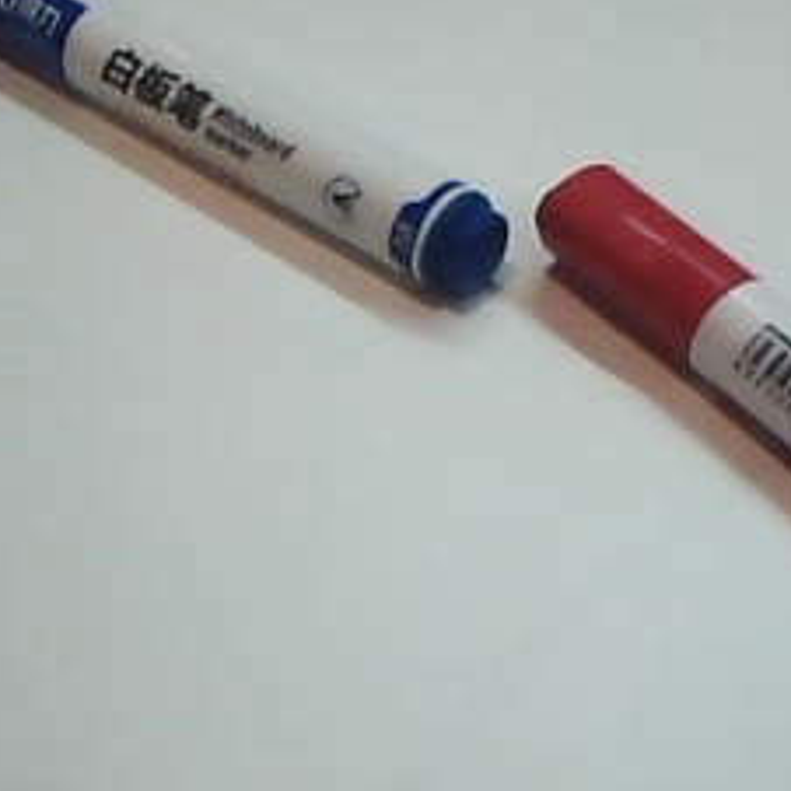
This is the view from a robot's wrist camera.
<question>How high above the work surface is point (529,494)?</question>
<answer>0 millimeters.</answer>
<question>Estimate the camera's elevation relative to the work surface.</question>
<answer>167 millimeters.</answer>
